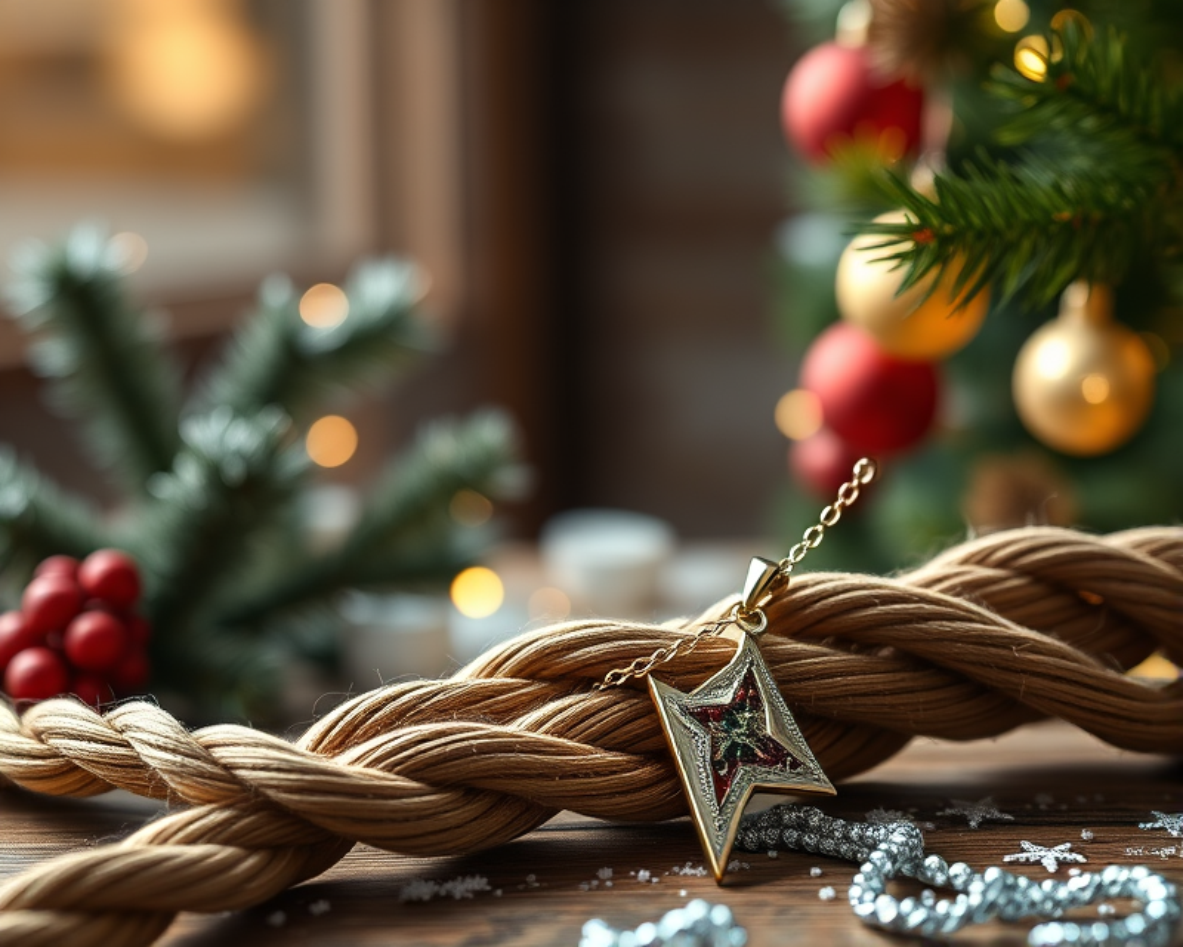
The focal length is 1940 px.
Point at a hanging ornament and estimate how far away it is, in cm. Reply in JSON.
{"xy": [1084, 376], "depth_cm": 67.4}
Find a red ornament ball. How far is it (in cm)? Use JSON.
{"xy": [848, 104], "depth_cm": 77.0}
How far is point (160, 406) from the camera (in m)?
0.705
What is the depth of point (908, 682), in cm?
48.9
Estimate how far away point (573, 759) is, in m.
0.465
